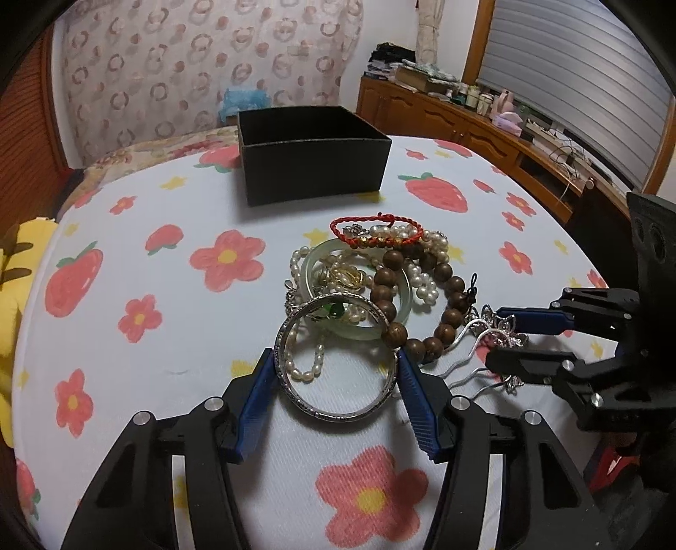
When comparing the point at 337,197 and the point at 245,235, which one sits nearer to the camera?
the point at 245,235

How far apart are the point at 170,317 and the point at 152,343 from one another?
0.020 metres

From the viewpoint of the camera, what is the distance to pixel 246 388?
0.088m

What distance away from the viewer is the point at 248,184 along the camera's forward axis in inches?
7.40

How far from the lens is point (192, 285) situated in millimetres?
152

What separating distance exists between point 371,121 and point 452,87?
793 mm

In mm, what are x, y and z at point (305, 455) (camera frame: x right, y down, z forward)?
(-15, 78, 103)

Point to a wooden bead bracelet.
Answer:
(385, 292)

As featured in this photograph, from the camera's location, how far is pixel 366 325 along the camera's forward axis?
145 millimetres

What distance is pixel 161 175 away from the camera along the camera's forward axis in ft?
0.778

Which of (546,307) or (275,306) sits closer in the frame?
(275,306)

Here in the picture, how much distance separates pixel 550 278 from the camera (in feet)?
0.682

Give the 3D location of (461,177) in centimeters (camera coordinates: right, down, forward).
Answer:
(17.1, -15.3, 30.9)

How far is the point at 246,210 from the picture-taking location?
20.4 centimetres

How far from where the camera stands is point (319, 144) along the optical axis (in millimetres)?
182

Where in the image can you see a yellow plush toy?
[17,296]

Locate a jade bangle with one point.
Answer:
[359, 334]

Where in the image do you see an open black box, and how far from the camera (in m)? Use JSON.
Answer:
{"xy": [313, 169], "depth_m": 0.199}

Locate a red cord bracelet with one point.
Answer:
[363, 220]

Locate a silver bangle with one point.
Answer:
[334, 417]

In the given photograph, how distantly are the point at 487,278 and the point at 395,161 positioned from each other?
0.644 ft

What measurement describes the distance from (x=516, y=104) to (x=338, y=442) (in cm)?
190.9

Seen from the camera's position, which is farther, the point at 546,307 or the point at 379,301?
the point at 546,307
